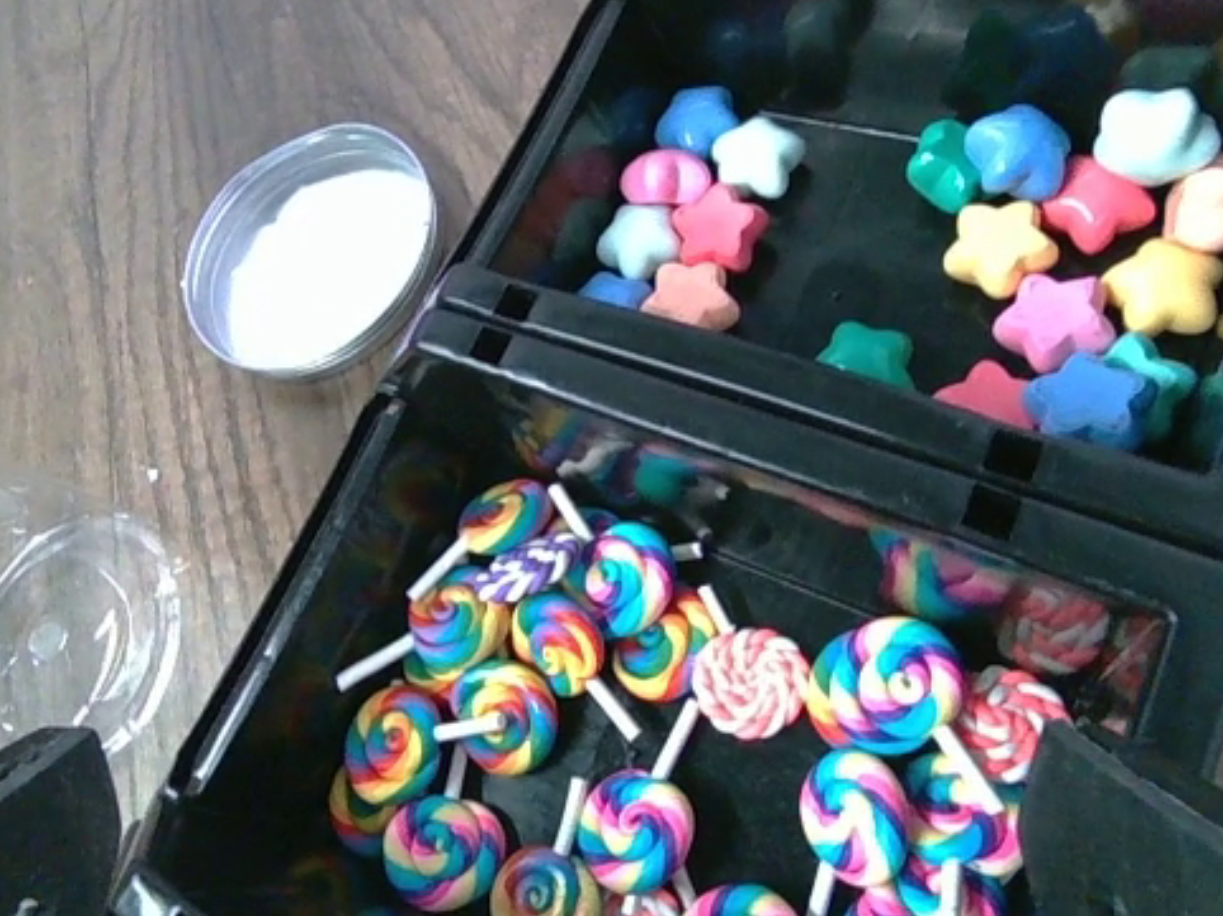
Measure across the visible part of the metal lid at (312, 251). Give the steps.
Physical size: about 8.7 cm
Opposite edges: (242, 366), (387, 131)
Size in the image = sqrt((387 - 242)^2 + (366 - 131)^2) = 276 px
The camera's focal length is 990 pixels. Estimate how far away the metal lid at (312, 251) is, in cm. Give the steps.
Depth = focal length * physical size / size in the image = 990 * 8.7 / 276 = 31.2 cm
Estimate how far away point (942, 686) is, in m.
0.19
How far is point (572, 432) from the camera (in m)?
0.19
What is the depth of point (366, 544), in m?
0.23
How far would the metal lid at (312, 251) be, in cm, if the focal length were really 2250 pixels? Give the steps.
Depth = focal length * physical size / size in the image = 2250 * 8.7 / 276 = 70.9 cm
